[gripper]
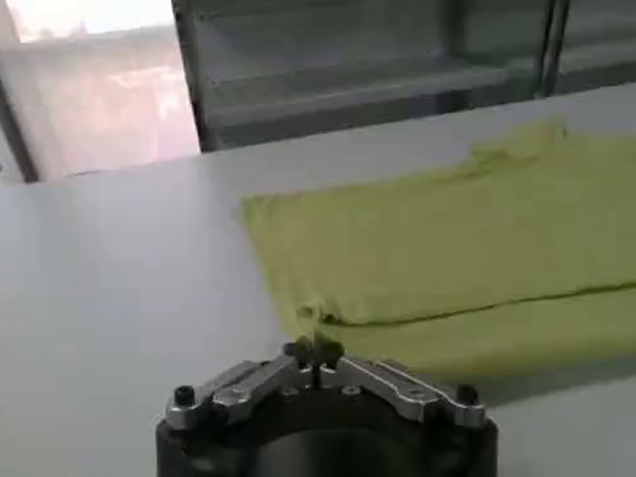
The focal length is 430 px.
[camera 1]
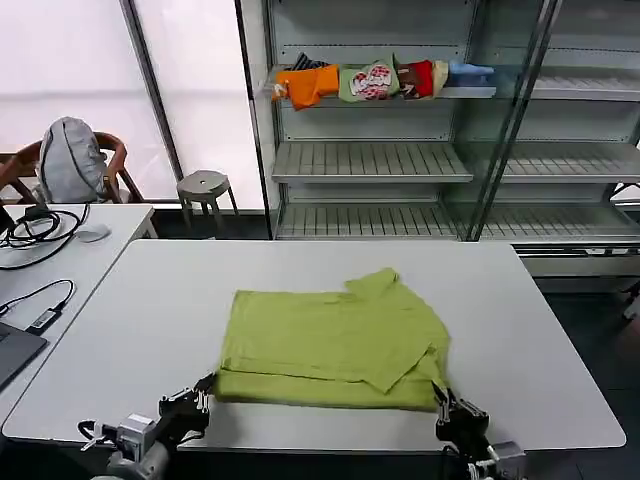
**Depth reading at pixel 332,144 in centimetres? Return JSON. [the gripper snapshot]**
{"value_cm": 61.5}

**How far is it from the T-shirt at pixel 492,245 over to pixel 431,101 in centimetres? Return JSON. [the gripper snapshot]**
{"value_cm": 139.1}

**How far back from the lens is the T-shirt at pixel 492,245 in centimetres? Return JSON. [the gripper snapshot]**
{"value_cm": 34.9}

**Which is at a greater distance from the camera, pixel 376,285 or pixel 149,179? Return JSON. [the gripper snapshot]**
{"value": "pixel 149,179"}

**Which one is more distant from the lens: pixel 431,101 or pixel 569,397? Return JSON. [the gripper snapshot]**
{"value": "pixel 431,101"}

